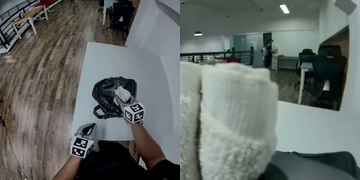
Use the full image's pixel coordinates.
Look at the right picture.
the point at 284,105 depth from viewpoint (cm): 75
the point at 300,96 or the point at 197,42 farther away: point at 197,42
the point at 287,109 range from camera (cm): 70
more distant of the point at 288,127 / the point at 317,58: point at 317,58
